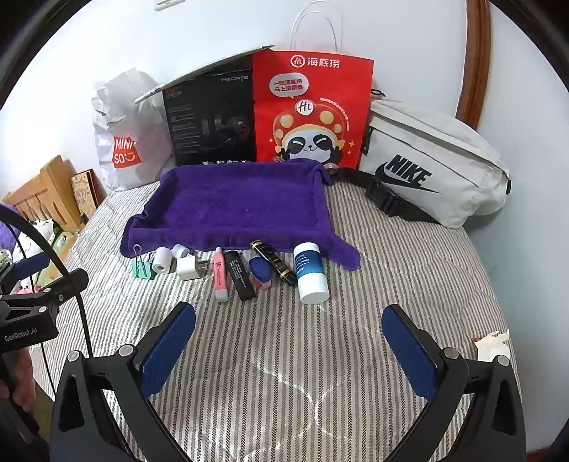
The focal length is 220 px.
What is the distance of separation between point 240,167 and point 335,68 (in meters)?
0.284

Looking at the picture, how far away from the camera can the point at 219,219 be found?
36.8cm

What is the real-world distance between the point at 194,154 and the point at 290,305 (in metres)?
0.419

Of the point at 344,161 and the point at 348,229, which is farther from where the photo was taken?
the point at 344,161

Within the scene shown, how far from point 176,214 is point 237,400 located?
1.103 ft

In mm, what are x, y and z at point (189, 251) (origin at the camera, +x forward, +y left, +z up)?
(309, 151, -14)

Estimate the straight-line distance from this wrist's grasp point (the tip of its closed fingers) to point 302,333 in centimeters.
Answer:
13.4

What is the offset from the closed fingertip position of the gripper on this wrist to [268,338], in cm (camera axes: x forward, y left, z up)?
(10.8, 2.5, -7.6)

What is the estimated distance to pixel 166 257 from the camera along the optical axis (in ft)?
0.952

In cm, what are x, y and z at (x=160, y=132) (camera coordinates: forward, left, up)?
(40.2, 30.3, 25.7)

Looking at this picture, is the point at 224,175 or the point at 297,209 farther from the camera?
the point at 224,175

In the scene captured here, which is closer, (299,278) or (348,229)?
(299,278)

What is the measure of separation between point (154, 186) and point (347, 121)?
1.552 ft

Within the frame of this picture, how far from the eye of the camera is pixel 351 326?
0.247 meters

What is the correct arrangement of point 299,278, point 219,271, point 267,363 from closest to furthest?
1. point 267,363
2. point 299,278
3. point 219,271

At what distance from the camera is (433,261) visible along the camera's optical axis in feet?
1.030

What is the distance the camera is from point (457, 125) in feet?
0.861

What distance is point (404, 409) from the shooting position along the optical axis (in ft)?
0.545

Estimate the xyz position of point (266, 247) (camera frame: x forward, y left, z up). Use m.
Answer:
(0.303, 0.031, -0.008)

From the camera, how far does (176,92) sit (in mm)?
344

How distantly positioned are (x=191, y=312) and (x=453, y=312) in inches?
13.38

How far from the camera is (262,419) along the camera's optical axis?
6.66 inches

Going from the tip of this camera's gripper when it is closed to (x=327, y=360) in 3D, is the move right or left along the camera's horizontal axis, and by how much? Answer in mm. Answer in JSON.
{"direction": "right", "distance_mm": 42}

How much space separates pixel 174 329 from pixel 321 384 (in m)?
0.185

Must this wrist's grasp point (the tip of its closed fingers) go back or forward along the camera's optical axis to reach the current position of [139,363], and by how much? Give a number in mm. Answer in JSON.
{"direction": "back", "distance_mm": 74}

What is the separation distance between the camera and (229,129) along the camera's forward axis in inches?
16.61

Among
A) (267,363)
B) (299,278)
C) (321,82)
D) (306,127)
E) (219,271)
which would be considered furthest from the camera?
(306,127)
